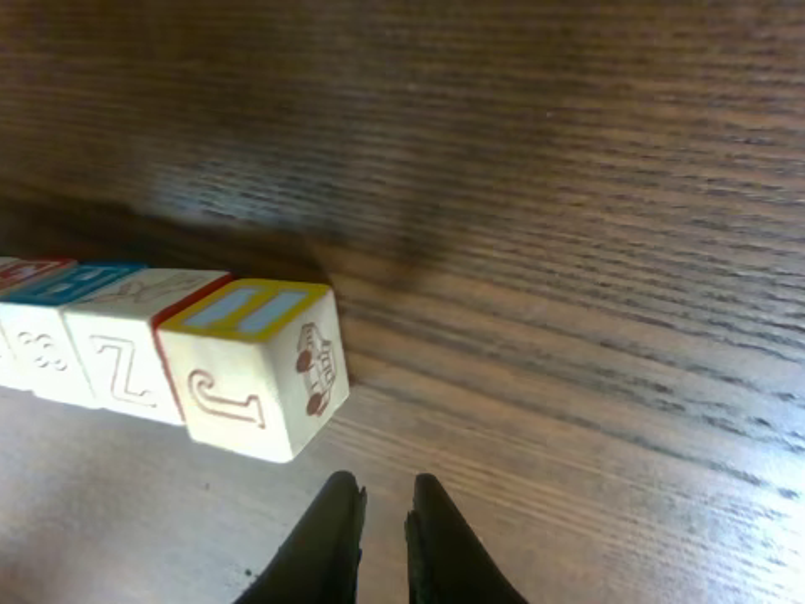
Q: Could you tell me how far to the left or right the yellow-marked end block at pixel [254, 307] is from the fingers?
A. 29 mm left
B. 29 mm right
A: A. 29 mm left
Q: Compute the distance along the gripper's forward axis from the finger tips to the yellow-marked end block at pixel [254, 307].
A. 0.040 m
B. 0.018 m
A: A. 0.040 m
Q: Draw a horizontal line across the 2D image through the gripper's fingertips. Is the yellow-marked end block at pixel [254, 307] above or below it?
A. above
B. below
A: A. above
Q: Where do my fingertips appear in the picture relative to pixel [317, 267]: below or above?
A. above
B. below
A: B. below
